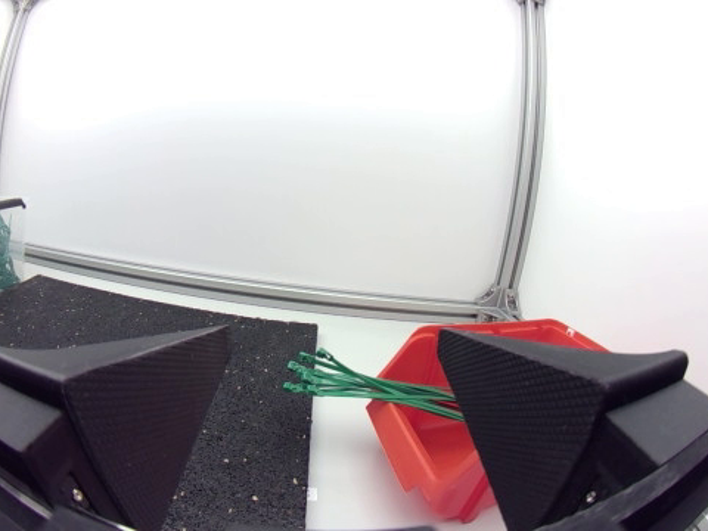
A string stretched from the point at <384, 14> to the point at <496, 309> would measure 24.4 inches.
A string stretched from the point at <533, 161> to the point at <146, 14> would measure 33.9 inches.
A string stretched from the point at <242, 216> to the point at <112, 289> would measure 12.0 inches.
